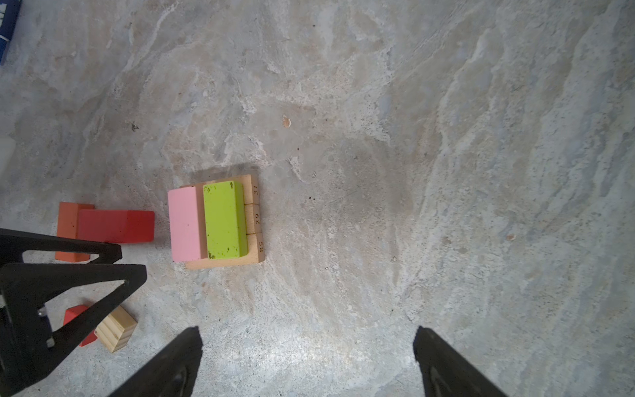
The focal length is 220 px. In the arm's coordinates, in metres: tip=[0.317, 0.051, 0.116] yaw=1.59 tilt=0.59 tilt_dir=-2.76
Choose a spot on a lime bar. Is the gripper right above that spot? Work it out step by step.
Lime bar: at (223, 200)
Going straight down, the gripper lands at: (331, 285)
Gap right in the picture ≈ -0.087 m
Gap up in the picture ≈ 0.069 m
Picture right, in the arm's axes = (cos(yaw), sin(yaw)) = (cos(1.59), sin(1.59)) = (-0.019, 1.000)
Picture up, in the arm's axes = (-sin(yaw), cos(yaw)) = (-1.000, -0.019)
Move = gap right × picture right + gap up × picture up = -0.087 × (-0.019, 1.000) + 0.069 × (-1.000, -0.019) = (-0.067, -0.088) m
Target = tip + move = (0.317, 0.051) + (-0.067, -0.088) = (0.250, -0.037) m
Length of the move = √((-0.067)² + (-0.088)²) = 0.111 m
Lined up (within 0.02 m)? 0.111 ≥ 0.02, so no
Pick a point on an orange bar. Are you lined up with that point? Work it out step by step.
Orange bar: at (69, 208)
Going straight down, the gripper lands at: (331, 285)
Gap right in the picture ≈ -0.283 m
Gap up in the picture ≈ 0.069 m
Picture right, in the arm's axes = (cos(yaw), sin(yaw)) = (cos(1.59), sin(1.59)) = (-0.019, 1.000)
Picture up, in the arm's axes = (-sin(yaw), cos(yaw)) = (-1.000, -0.019)
Move = gap right × picture right + gap up × picture up = -0.283 × (-0.019, 1.000) + 0.069 × (-1.000, -0.019) = (-0.064, -0.284) m
Target = tip + move = (0.317, 0.051) + (-0.064, -0.284) = (0.253, -0.233) m
Length of the move = √((-0.064)² + (-0.284)²) = 0.291 m
Lined up (within 0.02 m)? 0.291 ≥ 0.02, so no
